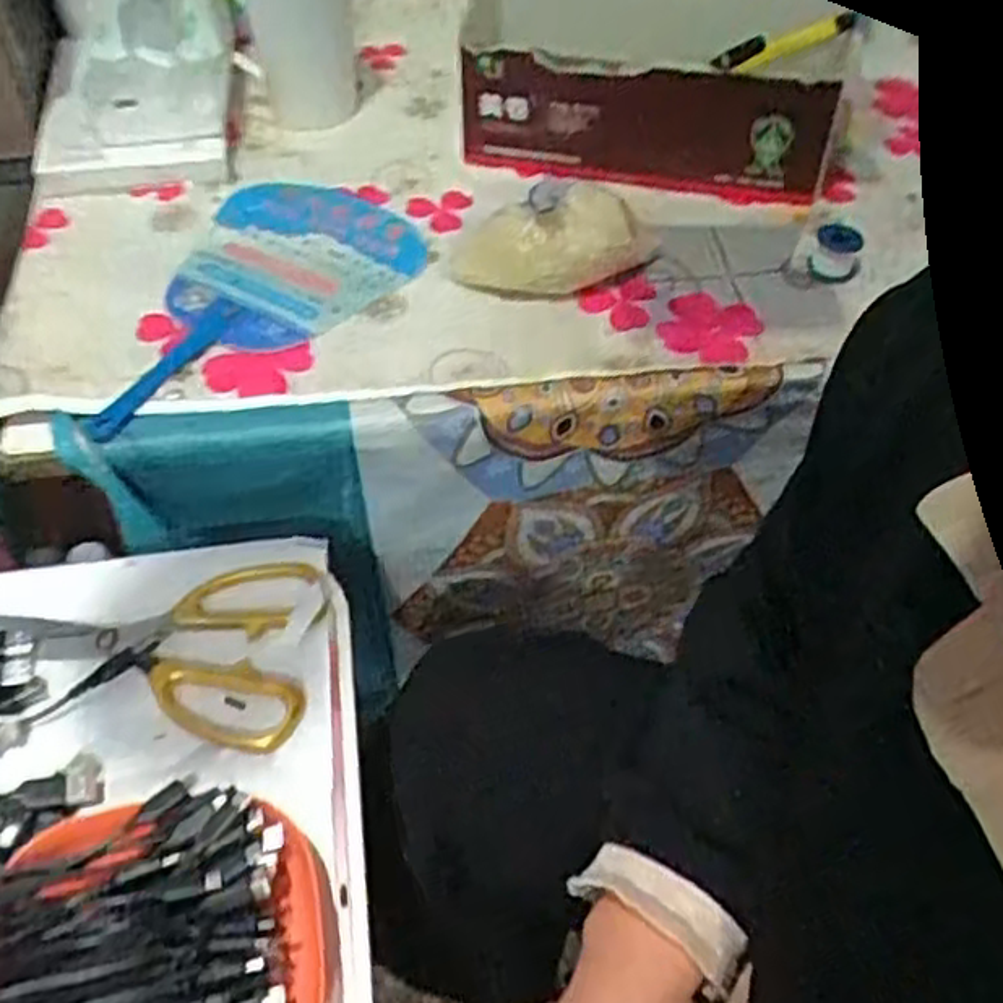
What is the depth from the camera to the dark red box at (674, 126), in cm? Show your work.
Edge pixels: (462, 111), (829, 146)
Physical span parallel to the image plane ≈ 25.0 cm
Span in the image = √((829 − 462)² + (146 − 111)²) = 369 px
Focal length ≈ 1060 px
Depth = focal length × physical span / span in the image = 1060 × 25.0 / 369 = 71.8 cm
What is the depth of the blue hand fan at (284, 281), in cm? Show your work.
Edge pixels: (87, 424), (427, 251)
Physical span parallel to the image plane ≈ 24.7 cm
Span in the image = √((427 − 87)² + (424 − 251)²) = 381 px
Depth = focal length × physical span / span in the image = 1060 × 24.7 / 381 = 68.7 cm
